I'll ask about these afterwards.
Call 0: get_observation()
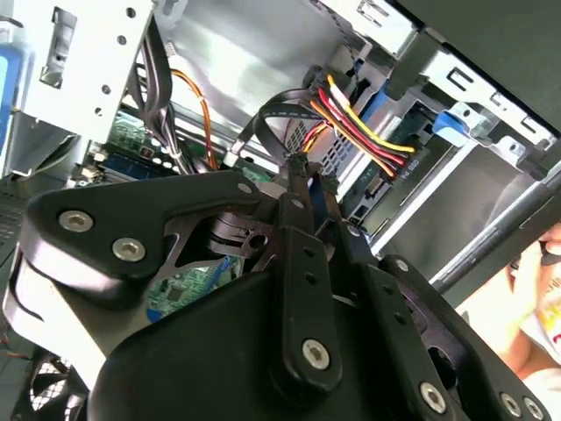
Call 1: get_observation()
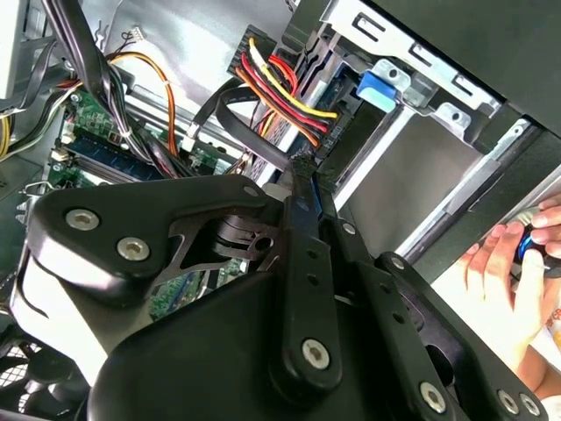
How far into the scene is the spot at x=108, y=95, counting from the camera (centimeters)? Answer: 21.4
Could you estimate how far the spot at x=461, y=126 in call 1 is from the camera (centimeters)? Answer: 15.4
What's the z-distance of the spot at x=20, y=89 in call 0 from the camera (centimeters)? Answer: 13.0
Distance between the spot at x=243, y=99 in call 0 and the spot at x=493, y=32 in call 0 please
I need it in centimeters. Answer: 20.8
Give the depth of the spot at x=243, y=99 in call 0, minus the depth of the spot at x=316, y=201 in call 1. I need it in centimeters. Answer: 16.2
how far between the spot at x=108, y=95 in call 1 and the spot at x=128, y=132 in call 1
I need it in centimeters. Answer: 2.6
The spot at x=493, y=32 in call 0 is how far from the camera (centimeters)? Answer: 12.8
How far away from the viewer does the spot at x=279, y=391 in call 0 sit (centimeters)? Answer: 6.1
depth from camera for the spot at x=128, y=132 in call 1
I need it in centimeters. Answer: 23.0
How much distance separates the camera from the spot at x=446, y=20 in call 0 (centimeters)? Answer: 12.4
